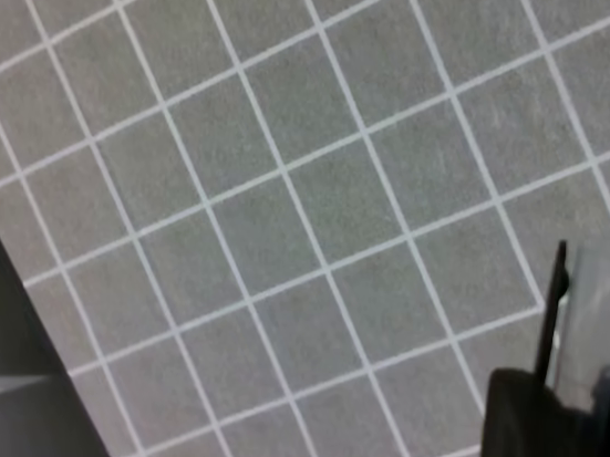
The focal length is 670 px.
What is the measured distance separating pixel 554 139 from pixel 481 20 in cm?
5.6

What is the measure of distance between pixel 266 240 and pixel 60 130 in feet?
0.360

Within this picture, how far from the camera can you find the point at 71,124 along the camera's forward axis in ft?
1.026

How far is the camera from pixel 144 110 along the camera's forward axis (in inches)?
12.02

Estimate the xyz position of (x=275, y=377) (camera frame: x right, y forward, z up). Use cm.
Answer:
(-1.4, 30.9, -6.9)

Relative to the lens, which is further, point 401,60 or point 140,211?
point 140,211

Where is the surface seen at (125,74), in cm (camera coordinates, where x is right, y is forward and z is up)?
(-8.1, 30.5, 6.9)

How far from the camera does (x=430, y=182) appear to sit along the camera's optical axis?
0.935 ft

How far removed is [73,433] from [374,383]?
1.000ft

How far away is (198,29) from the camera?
296 mm

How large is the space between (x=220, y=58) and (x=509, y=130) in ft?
0.413

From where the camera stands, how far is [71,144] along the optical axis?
0.314 m

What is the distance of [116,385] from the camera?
325 mm

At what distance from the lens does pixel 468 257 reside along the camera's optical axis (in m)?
0.285

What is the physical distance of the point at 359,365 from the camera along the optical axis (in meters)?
0.300

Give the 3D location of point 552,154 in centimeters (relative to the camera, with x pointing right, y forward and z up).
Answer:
(9.9, 27.4, 3.0)

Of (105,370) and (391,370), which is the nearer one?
(391,370)

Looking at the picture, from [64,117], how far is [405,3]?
16.1 cm

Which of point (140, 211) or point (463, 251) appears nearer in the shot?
point (463, 251)

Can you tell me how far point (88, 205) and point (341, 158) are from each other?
0.122 meters

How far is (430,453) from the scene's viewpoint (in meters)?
0.299
